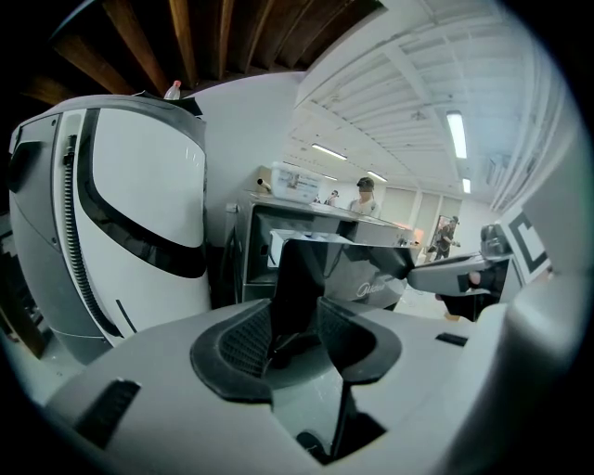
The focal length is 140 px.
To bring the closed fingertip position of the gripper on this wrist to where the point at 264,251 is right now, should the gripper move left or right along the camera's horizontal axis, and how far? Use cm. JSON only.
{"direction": "left", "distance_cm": 5.9}

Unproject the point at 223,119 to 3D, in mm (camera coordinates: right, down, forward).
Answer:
(-685, -1109, 1014)

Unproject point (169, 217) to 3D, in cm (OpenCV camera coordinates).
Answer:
(-28.3, -4.0, 25.1)

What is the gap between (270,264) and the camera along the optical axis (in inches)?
9.24

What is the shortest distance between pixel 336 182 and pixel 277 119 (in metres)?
4.870

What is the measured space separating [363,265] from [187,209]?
38.5 centimetres

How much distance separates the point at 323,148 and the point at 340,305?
393.5 cm

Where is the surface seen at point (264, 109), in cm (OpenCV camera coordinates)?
(-31.8, -133.3, 115.6)

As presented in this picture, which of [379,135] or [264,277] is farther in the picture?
[379,135]

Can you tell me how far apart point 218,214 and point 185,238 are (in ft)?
3.938

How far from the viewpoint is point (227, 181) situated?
128.3 centimetres

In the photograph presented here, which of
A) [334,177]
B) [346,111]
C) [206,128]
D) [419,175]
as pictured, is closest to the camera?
[206,128]

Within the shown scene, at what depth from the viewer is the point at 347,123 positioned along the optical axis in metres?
2.225

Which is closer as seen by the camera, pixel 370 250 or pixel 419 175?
pixel 370 250

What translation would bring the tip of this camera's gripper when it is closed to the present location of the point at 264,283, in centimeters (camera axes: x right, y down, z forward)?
(-6.0, 2.9, 12.0)

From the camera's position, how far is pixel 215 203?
130.2 cm

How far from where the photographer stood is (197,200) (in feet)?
1.109

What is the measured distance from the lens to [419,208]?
420.2 cm

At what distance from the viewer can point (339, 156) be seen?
348.2 centimetres

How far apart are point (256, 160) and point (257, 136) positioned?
0.845 ft

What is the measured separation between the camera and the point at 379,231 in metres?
0.305

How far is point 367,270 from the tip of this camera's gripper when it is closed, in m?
0.067

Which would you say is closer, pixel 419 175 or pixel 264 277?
pixel 264 277

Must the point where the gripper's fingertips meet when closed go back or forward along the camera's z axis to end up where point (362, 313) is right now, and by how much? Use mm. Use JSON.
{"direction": "back", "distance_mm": 29}

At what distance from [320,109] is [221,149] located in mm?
1994

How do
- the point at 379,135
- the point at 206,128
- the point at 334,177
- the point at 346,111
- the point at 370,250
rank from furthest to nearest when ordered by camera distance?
the point at 334,177 > the point at 379,135 > the point at 346,111 > the point at 206,128 > the point at 370,250

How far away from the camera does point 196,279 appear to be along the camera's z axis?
0.354m
